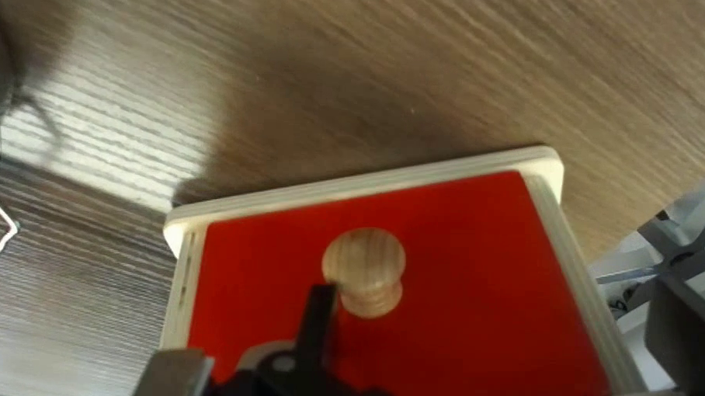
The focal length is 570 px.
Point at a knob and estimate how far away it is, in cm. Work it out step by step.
Location: (363, 266)
Edges: (364, 227), (364, 318)
Size in pixels = 318 - 227 = 91 px
Real size ≈ 2.7 cm
Distance = focal length * real size / size in pixels = 570 * 2.7 / 91 = 16.9 cm
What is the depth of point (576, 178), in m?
0.225
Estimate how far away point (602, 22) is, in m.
0.180
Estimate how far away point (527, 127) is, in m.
0.206
